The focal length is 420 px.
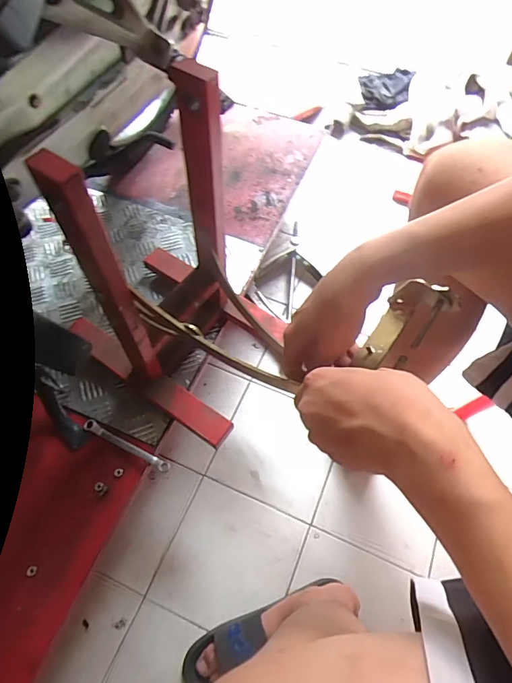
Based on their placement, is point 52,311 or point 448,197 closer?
point 448,197

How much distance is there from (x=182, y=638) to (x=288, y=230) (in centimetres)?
82.2

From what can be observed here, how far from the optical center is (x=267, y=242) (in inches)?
30.13

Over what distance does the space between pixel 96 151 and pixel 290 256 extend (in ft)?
1.500

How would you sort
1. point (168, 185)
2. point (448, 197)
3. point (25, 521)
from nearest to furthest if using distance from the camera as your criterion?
point (448, 197)
point (25, 521)
point (168, 185)

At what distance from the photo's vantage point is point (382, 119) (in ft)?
3.900

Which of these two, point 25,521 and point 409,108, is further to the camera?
point 409,108

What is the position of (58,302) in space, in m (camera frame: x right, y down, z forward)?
(-0.316, -0.063, 0.673)

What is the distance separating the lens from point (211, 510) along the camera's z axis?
0.701m

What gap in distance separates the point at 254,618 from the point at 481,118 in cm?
117.2

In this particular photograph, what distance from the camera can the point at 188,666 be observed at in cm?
58.5

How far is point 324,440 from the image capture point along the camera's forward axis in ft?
0.990

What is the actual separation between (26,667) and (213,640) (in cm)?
25.1

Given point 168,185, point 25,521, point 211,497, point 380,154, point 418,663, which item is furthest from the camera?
point 380,154

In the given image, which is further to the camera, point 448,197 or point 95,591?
point 95,591

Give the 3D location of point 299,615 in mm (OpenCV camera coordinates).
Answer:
(38, 241, 368)

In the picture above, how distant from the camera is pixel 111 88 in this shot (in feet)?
1.683

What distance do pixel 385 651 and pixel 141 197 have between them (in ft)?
2.559

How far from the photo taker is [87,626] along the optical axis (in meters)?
0.605

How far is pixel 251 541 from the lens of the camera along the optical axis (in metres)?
0.682

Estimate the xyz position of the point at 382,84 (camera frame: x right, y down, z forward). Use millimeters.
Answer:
(369, -747, 1220)

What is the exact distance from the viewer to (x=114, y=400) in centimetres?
60.0

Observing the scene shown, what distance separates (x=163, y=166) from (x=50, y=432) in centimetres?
55.1
